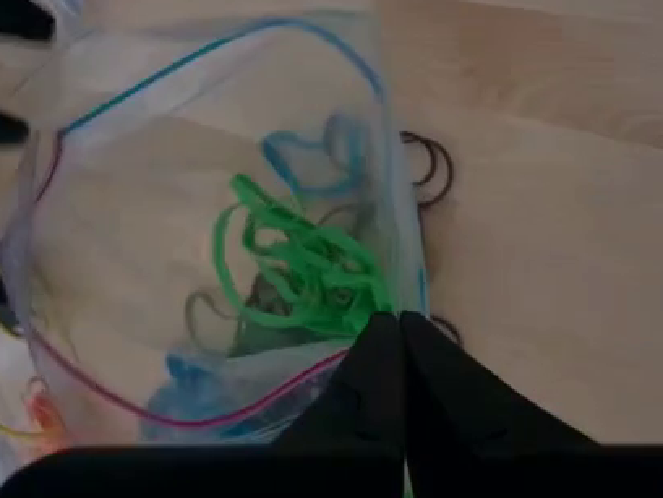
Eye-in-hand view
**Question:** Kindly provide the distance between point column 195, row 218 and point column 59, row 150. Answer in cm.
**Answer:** Close to 13.3cm.

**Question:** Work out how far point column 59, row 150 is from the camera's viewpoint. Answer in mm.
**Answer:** It's roughly 377mm from the lens.

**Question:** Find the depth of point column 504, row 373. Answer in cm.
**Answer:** 23.8cm from the camera.

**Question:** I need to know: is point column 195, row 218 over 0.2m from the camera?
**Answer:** Yes

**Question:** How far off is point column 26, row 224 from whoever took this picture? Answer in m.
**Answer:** I'd say 0.407m.

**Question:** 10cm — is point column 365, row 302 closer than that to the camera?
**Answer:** No

